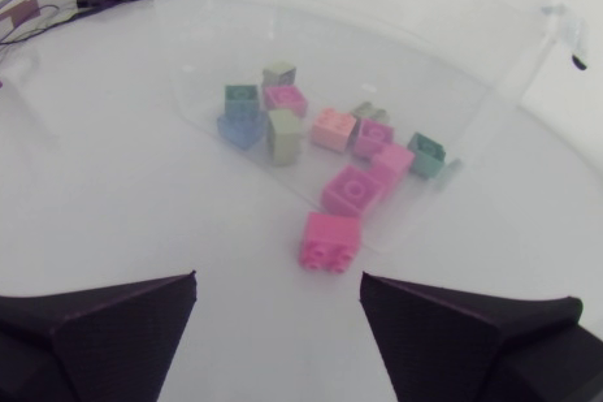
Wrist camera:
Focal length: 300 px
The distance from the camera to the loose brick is sixteen centimetres.
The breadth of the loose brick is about three centimetres.
